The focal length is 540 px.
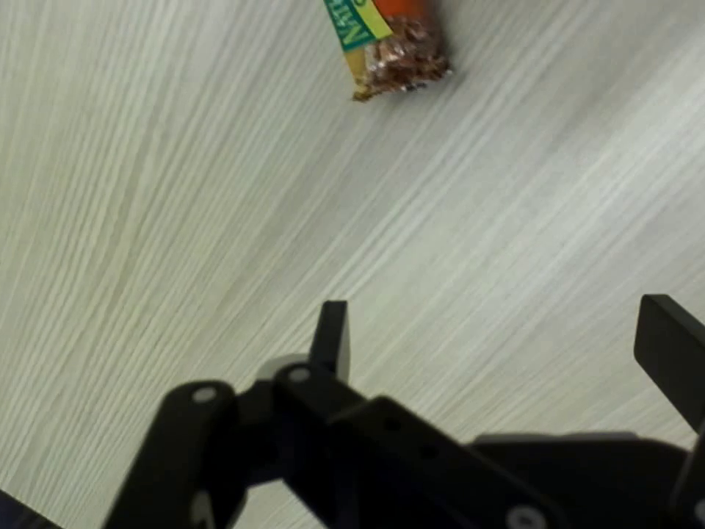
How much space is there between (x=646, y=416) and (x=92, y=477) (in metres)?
0.48

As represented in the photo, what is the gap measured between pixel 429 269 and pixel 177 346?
203 mm

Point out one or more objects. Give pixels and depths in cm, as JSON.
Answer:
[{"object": "orange-and-green wrapped snack bar", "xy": [395, 48], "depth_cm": 23.4}]

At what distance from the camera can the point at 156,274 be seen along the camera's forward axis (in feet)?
1.23

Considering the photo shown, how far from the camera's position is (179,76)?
11.77 inches

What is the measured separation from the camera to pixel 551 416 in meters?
0.33

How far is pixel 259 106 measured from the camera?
0.962 feet

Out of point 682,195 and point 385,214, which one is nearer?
point 682,195

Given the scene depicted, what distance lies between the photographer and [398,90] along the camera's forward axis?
0.24 m

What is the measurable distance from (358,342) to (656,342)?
223 millimetres

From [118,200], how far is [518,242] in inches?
9.83

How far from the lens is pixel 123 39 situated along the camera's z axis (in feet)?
0.98

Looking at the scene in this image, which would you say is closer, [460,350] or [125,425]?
[460,350]

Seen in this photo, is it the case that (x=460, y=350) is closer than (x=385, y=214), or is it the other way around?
(x=385, y=214)

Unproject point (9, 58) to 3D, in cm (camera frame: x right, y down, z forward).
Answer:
(-19.9, -12.0, 32.7)

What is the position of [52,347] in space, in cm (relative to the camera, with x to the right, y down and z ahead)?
(-23.6, 6.5, 44.4)

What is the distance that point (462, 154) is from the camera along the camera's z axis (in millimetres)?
272

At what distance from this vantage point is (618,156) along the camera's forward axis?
0.25m
